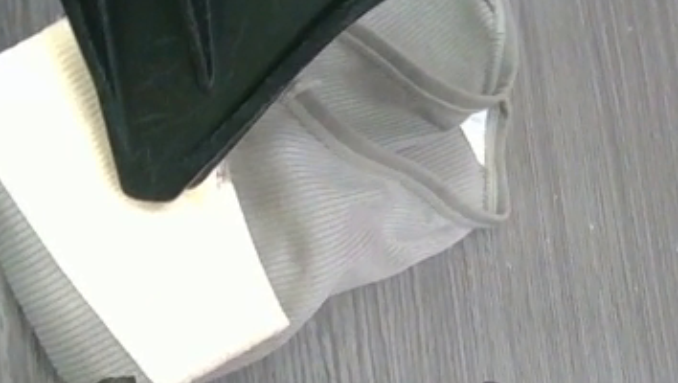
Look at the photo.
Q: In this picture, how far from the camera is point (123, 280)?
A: 18.7 cm
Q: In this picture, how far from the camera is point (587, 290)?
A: 31.7 cm
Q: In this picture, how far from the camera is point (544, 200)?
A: 31.5 cm
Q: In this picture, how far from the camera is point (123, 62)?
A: 16.9 cm
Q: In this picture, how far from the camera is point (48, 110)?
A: 18.0 cm
